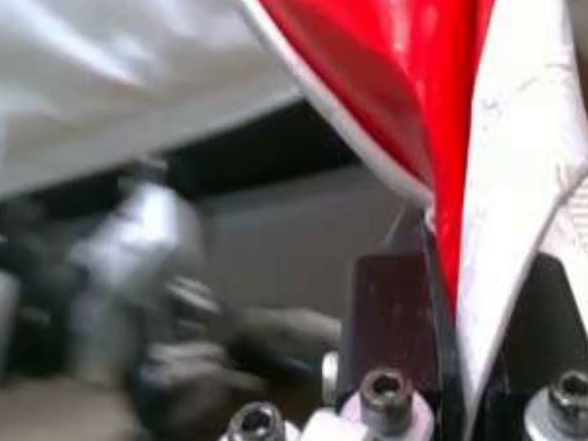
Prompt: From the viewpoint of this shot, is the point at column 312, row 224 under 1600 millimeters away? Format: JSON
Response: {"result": true}

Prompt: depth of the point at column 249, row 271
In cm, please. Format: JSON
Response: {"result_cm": 92.3}

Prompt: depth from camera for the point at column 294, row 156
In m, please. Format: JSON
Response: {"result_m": 0.886}

